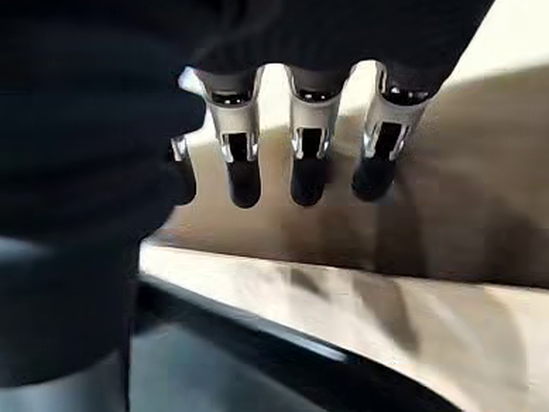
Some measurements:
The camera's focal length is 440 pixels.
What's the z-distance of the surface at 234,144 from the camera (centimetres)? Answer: 16.0 centimetres
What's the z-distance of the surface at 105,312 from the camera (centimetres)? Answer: 6.2 centimetres
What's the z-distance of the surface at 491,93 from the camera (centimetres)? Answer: 14.1 centimetres
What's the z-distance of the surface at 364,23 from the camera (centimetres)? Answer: 8.8 centimetres
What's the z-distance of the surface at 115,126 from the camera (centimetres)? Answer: 5.5 centimetres
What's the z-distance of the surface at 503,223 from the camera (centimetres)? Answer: 14.7 centimetres
